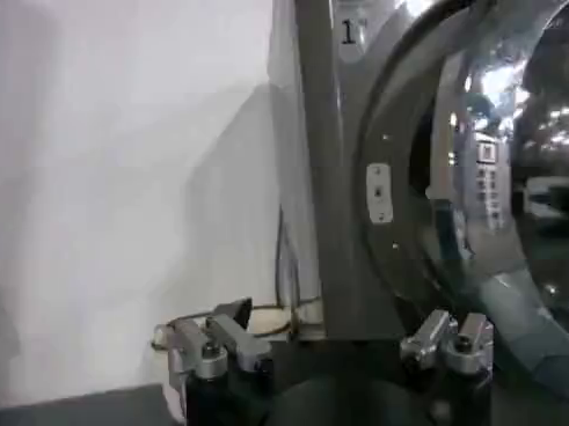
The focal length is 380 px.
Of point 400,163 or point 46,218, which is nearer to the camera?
point 400,163

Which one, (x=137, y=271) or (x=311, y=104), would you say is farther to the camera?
(x=137, y=271)

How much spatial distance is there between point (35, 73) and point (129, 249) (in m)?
0.616

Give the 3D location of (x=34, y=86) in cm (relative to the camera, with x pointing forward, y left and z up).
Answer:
(122.9, 76.7, 39.0)

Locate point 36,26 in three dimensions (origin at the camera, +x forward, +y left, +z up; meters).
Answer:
(1.247, 0.769, 0.582)

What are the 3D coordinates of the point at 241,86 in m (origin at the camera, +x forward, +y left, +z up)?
(1.322, 0.144, 0.432)

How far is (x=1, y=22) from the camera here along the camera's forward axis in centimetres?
123.3

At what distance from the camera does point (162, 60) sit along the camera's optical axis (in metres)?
1.294

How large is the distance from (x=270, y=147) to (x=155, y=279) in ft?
1.852

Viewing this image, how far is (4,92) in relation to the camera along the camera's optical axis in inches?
47.86

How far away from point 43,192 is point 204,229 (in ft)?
1.603

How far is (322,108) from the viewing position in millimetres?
548

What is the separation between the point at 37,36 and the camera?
4.083ft

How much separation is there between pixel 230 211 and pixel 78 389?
68.5cm

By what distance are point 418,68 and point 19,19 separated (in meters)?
1.287

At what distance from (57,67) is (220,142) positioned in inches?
21.56

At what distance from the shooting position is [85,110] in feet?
4.082

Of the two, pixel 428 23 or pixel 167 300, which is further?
pixel 167 300

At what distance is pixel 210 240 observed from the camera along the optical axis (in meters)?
1.252

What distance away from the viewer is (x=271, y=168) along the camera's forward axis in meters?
1.305

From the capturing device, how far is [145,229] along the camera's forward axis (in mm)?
1231
